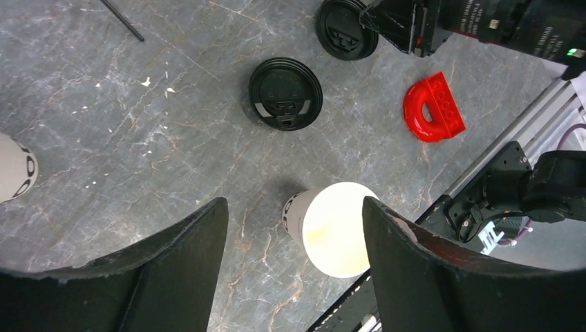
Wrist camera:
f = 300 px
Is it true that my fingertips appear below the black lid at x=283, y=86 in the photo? Yes.
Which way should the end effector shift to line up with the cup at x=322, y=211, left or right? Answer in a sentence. With respect to the fingers, the cup at x=322, y=211 is located on the right.
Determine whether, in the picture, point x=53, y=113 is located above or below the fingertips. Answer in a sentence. Point x=53, y=113 appears above the fingertips in the picture.
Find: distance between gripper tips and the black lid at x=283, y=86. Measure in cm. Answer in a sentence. The distance from the fingertips to the black lid at x=283, y=86 is 25.3 cm.
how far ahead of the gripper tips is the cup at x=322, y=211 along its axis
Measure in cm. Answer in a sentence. Counting only the direction the gripper points, the cup at x=322, y=211 is ahead of the jaw tips by 6.0 cm.
